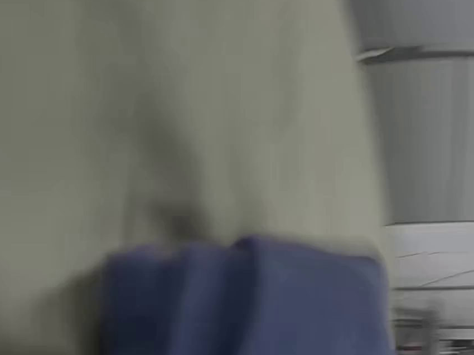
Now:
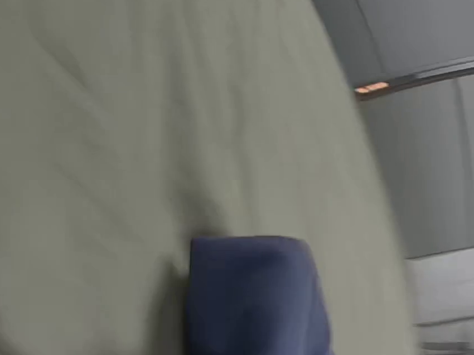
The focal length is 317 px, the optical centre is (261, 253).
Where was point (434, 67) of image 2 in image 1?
[440, 43]
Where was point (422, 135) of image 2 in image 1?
[417, 102]
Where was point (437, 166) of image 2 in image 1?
[427, 135]
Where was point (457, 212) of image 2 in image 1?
[440, 184]
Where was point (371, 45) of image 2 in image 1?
[378, 5]
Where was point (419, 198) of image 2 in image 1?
[404, 164]
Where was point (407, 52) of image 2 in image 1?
[415, 17]
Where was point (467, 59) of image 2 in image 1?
out of view
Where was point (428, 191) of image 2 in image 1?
[414, 159]
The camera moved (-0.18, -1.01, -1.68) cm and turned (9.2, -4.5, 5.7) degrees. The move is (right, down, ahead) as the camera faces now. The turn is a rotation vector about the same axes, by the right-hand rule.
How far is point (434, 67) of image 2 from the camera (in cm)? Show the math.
Match in image 1: (440, 43)
Lens distortion: too large to triangulate
Estimated depth ≈ 109.9 cm
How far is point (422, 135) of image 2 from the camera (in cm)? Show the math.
Match in image 1: (417, 102)
Lens distortion: too large to triangulate
Estimated depth ≈ 134.6 cm
